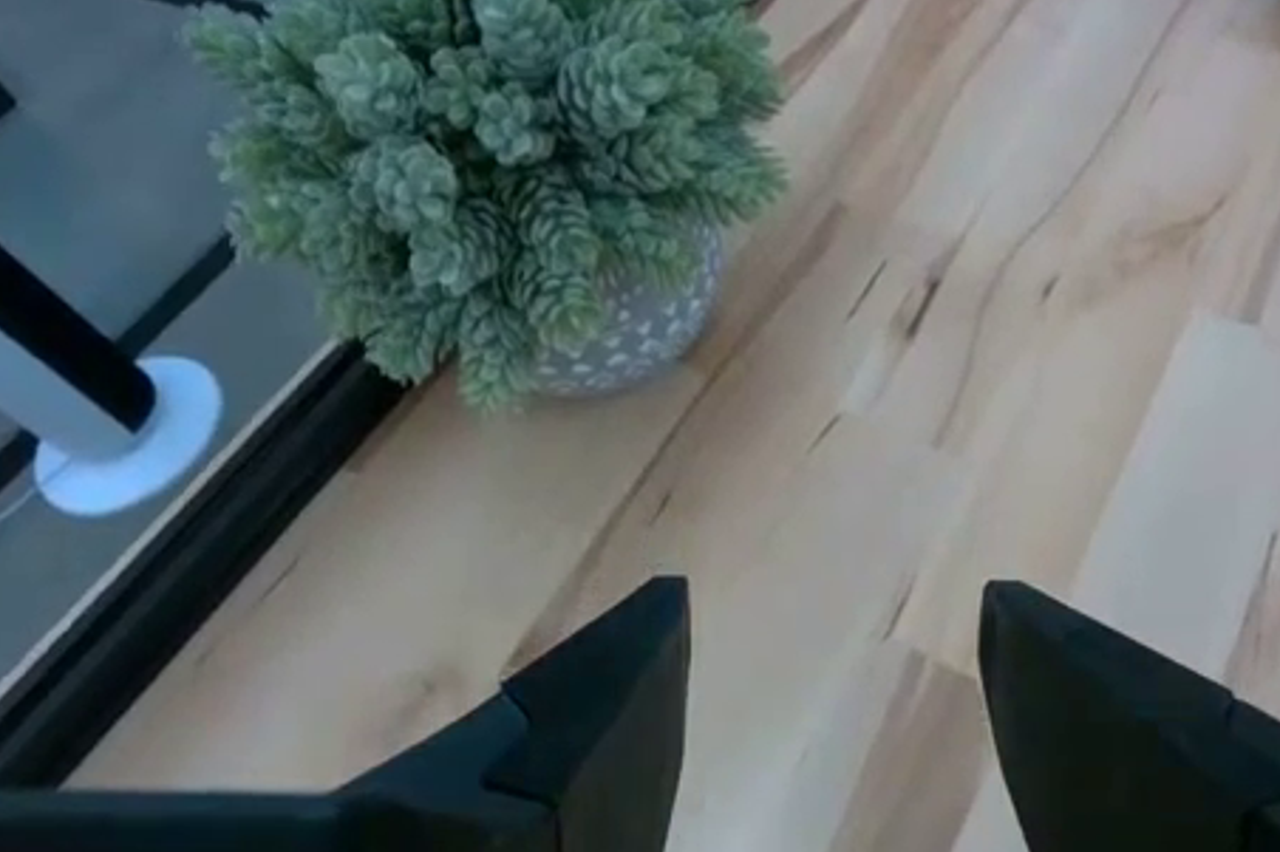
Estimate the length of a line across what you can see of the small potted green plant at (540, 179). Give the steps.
Physical span ≈ 14.7 cm
Edges: (225, 179), (780, 179)
Apparent span = 780 − 225 = 555 px
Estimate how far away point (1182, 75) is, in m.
0.365
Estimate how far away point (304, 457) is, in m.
0.305
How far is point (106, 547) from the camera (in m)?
1.416
